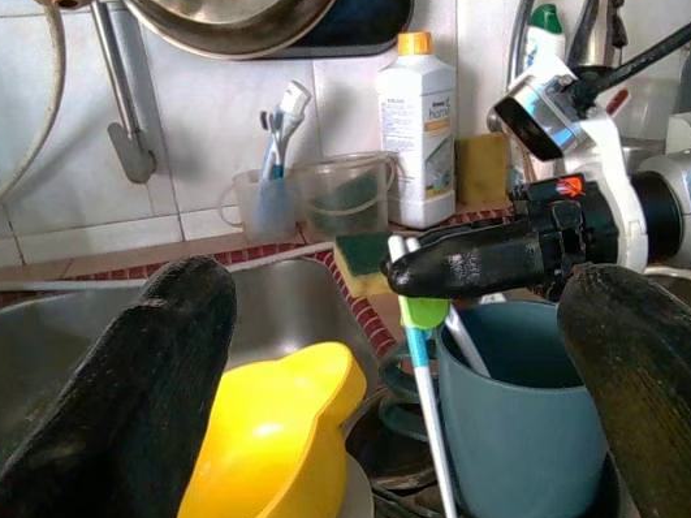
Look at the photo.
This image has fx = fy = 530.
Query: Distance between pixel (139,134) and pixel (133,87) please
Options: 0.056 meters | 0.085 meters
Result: 0.056 meters
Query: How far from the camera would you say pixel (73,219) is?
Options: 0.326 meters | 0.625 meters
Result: 0.625 meters
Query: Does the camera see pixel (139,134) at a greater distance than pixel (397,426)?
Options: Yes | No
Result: Yes
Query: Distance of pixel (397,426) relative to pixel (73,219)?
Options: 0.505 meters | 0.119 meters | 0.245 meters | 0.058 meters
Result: 0.505 meters
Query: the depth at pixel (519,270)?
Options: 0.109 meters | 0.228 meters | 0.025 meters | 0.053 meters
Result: 0.228 meters
